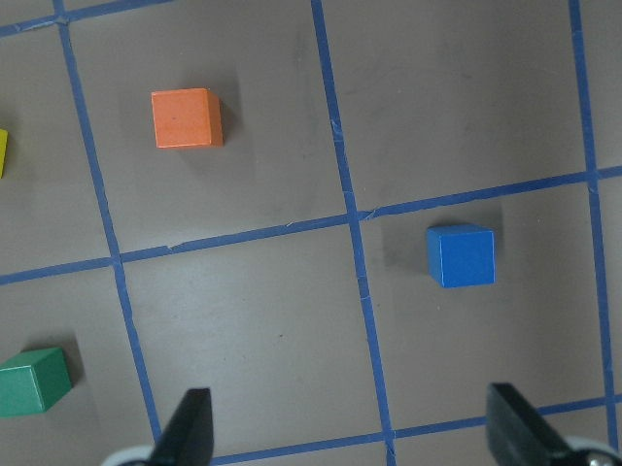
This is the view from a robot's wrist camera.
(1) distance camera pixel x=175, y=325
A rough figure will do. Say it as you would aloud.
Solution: four hundred sixty-eight millimetres
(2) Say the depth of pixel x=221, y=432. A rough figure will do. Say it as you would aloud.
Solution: four hundred eighty-four millimetres
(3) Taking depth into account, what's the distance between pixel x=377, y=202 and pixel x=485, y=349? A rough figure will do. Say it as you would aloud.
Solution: one hundred ninety millimetres
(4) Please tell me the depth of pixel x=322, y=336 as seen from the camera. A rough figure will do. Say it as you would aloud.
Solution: four hundred sixty-seven millimetres
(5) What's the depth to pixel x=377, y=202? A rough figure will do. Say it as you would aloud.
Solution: four hundred forty-six millimetres
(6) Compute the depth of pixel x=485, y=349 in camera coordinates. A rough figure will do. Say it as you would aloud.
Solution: four hundred sixty-five millimetres
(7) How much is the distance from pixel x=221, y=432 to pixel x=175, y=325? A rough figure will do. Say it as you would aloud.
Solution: one hundred twenty-eight millimetres
